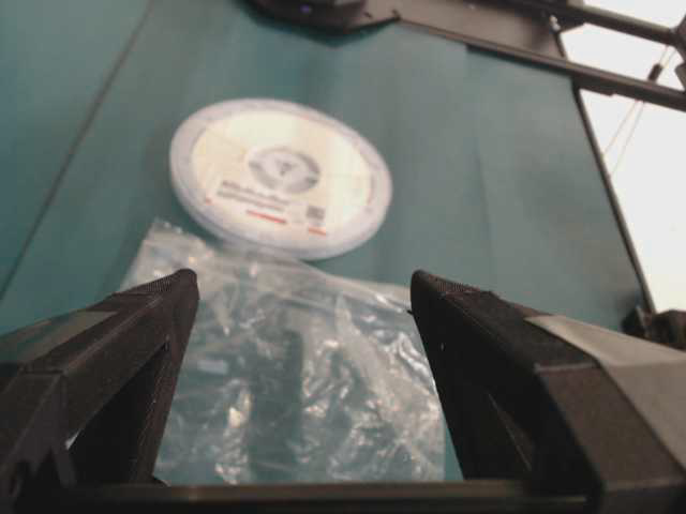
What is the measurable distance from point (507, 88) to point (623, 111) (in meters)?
0.140

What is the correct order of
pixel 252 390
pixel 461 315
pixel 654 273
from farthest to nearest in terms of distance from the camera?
1. pixel 654 273
2. pixel 252 390
3. pixel 461 315

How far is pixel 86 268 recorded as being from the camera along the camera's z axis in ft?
1.495

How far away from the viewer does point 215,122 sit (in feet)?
1.887

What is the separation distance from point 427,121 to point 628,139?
0.234 m

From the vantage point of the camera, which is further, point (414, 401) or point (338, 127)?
point (338, 127)

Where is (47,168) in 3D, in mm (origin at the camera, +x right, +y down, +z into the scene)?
(-213, -63, 511)

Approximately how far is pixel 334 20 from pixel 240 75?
155 mm

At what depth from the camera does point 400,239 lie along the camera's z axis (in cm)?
54.3

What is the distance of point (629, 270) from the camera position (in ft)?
1.913

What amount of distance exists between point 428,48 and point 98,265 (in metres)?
0.470

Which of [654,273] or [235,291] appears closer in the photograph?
[235,291]

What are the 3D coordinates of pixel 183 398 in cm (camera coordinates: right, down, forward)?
(-8.7, 8.7, 40.3)

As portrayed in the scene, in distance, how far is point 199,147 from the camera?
1.801ft

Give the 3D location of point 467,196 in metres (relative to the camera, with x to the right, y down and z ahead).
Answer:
(0.120, -0.050, 0.600)

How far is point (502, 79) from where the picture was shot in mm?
756

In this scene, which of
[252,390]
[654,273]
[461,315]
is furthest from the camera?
[654,273]

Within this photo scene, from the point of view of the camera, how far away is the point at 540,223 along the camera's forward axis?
0.598 metres

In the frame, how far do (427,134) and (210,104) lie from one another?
20.5 centimetres

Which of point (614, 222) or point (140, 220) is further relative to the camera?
point (614, 222)

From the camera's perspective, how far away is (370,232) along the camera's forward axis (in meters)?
0.534

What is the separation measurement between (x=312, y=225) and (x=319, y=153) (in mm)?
87

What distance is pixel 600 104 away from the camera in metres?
0.768
